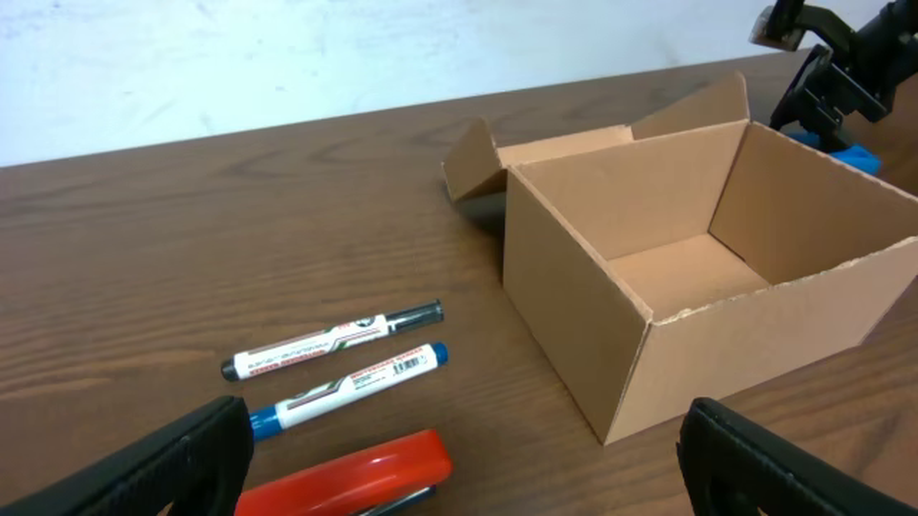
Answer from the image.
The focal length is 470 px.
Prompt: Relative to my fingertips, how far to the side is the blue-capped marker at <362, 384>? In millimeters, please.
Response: Left 57 millimeters

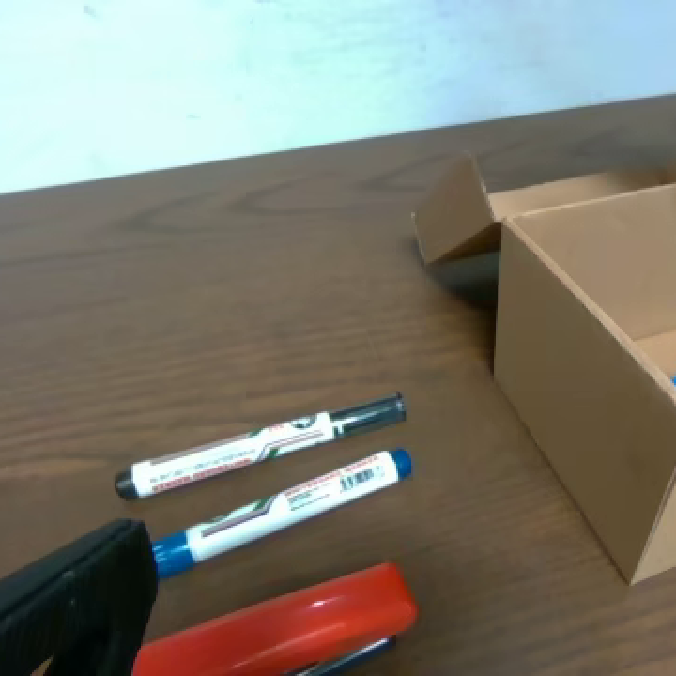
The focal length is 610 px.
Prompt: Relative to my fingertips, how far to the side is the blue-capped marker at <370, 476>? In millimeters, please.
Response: Left 26 millimeters

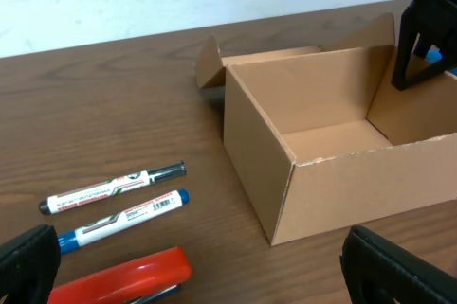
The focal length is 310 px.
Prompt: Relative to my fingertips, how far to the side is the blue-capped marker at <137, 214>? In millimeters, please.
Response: Left 52 millimeters

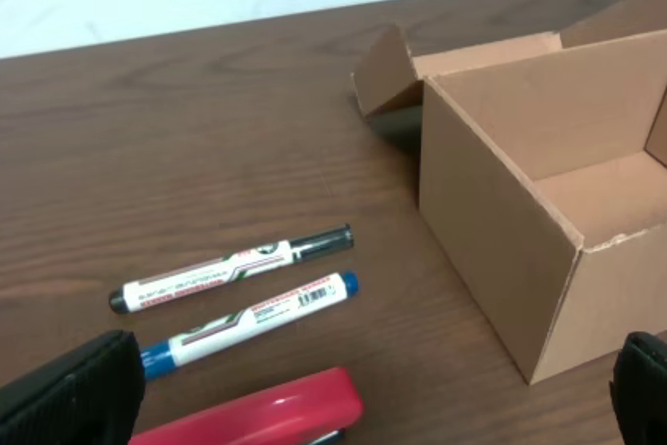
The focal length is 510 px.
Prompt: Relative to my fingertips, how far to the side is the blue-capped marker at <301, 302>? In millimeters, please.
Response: Left 38 millimeters

